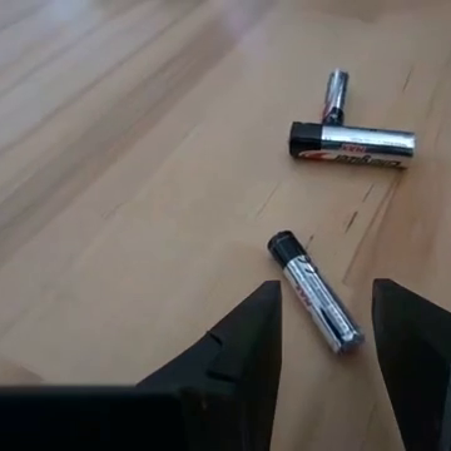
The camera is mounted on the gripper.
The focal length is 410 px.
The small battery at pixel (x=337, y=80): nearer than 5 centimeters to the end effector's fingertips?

No.

